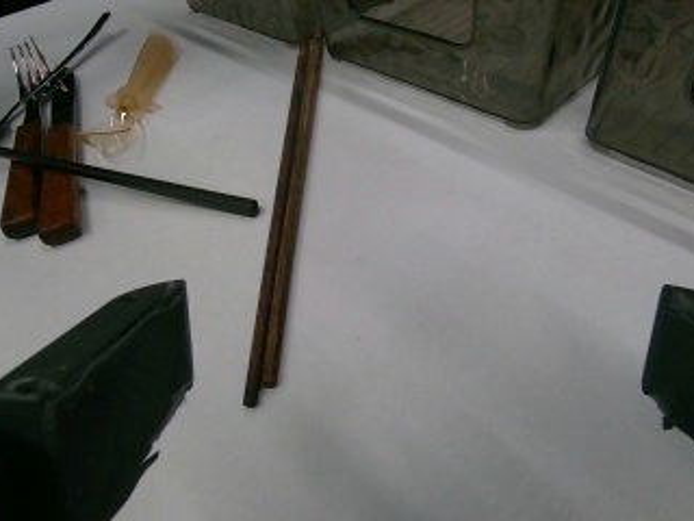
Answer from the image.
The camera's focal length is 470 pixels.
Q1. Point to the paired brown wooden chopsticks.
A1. 283,207

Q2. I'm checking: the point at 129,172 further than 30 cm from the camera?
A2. Nope

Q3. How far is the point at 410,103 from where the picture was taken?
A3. ~24.5 cm

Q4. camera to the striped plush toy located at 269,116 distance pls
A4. Can't see any striped plush toy

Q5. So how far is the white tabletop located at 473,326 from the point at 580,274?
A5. ~4.2 cm

